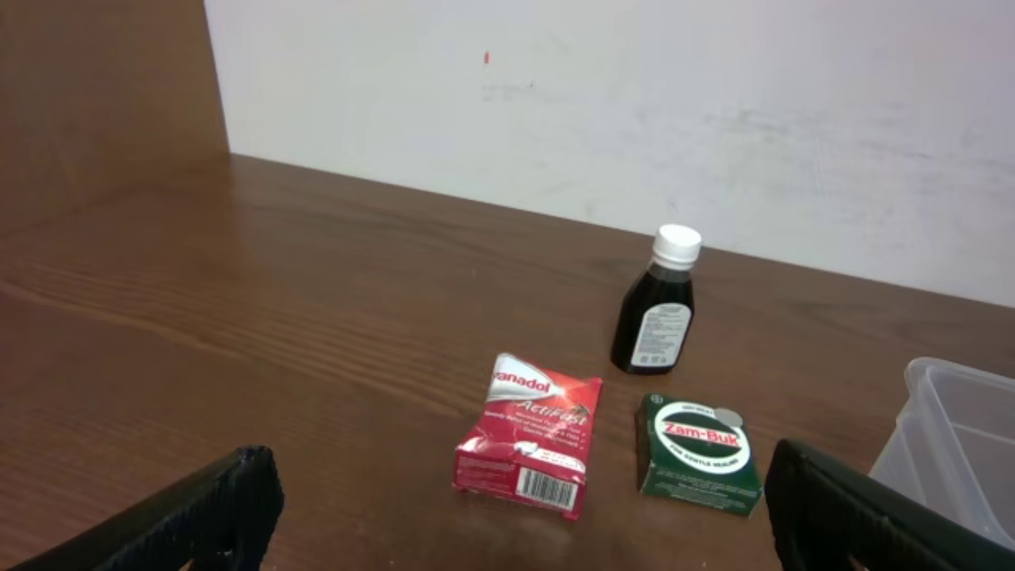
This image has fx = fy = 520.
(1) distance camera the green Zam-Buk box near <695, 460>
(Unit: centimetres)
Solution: Somewhere near 28.7 centimetres.
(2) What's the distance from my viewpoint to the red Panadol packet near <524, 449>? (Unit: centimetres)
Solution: Roughly 26.7 centimetres.
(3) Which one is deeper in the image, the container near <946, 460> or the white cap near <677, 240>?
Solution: The white cap is deeper.
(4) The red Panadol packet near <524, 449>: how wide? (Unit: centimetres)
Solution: Around 6.1 centimetres, I'd say.
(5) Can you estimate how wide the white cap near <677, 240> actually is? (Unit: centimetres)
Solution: Best guess: 2.9 centimetres.
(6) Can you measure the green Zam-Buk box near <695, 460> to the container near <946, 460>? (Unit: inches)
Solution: About 4.4 inches.
